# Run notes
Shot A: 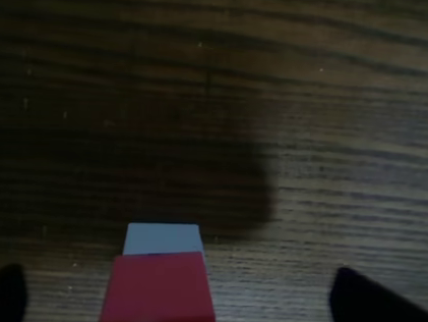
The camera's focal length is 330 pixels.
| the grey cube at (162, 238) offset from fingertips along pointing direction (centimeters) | 1.8 |
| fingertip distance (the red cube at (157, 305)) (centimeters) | 2.0 |
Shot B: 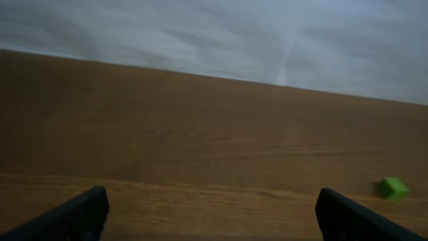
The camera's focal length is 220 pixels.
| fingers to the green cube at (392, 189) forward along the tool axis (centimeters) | 21.2 |
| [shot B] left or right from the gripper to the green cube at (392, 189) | right |
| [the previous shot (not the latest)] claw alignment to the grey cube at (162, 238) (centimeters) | left 0.5, up 0.3 |
